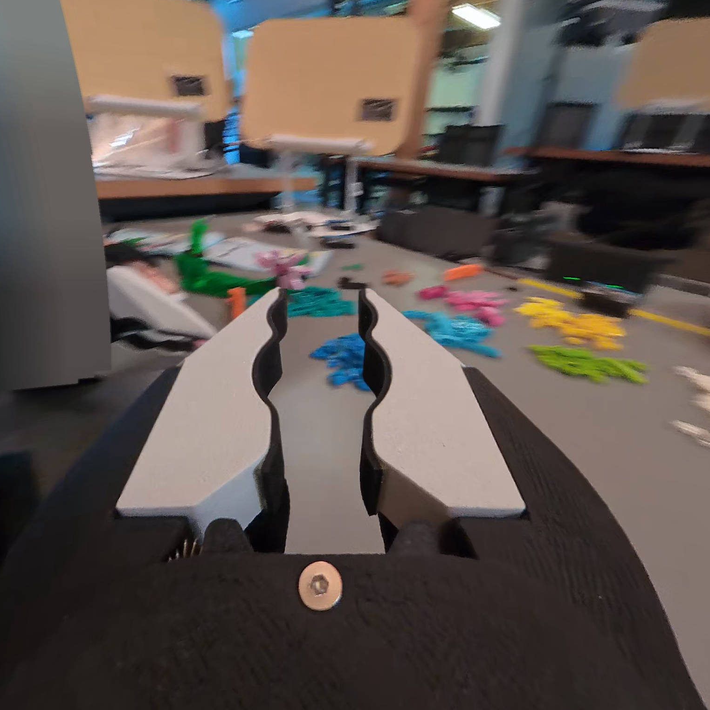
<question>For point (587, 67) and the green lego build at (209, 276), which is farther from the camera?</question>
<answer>point (587, 67)</answer>
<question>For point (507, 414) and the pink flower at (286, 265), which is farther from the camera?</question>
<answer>pink flower at (286, 265)</answer>
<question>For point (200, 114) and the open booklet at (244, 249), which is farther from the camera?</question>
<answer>point (200, 114)</answer>
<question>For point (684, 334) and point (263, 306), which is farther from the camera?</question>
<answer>point (684, 334)</answer>
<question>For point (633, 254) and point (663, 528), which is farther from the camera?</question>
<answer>point (633, 254)</answer>
